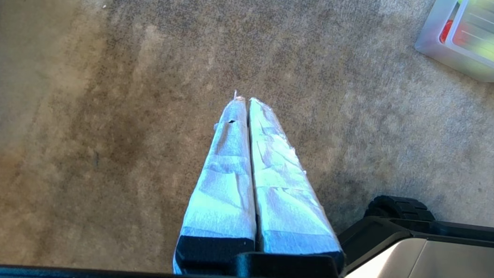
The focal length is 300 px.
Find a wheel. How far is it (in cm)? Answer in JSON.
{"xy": [391, 206], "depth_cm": 51.6}
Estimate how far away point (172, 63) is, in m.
0.570
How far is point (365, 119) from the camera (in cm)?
58.2
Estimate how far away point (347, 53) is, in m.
0.575
